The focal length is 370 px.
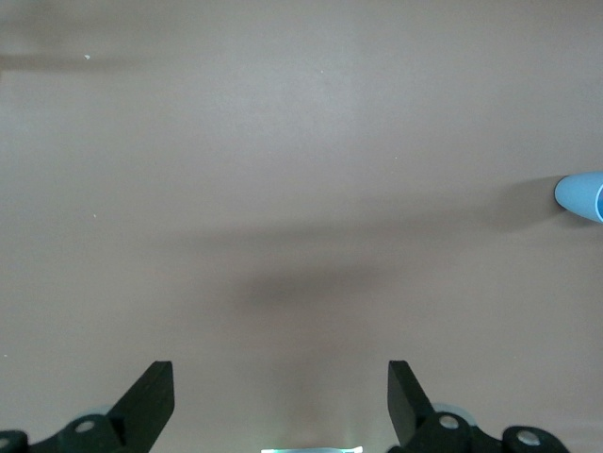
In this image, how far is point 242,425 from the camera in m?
0.652

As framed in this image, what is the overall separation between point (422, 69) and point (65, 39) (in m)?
0.523

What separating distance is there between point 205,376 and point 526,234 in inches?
22.94

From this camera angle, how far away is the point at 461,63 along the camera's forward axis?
1.731 feet

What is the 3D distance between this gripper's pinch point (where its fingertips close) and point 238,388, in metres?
0.529

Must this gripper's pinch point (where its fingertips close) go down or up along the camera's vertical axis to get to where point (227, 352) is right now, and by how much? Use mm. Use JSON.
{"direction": "down", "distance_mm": 146}

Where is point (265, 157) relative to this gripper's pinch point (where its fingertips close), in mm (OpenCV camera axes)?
(-50, -175, 396)

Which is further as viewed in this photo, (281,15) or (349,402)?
(349,402)

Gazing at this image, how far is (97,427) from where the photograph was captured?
10.4 centimetres

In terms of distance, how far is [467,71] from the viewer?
1.737ft

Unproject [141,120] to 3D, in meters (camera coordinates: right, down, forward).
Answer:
(-0.246, -0.167, 0.549)

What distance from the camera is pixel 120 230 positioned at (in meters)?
0.584

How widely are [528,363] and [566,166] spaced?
13.17 inches

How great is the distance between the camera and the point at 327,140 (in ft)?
1.816

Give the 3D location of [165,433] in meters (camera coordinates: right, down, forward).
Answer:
(-0.249, 0.363, 0.648)

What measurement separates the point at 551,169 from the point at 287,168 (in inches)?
16.05

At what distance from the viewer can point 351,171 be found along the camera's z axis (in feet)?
1.848

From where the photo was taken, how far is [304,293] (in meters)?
0.604

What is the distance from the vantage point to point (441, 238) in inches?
23.04

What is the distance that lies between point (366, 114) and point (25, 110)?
506 mm

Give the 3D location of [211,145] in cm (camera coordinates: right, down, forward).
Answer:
(-14.2, -12.9, 55.8)

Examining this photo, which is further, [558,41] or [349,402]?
[349,402]

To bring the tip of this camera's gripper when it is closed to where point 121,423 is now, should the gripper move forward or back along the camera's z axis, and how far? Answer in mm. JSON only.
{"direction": "back", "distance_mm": 51}

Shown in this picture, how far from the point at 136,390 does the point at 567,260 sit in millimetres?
671
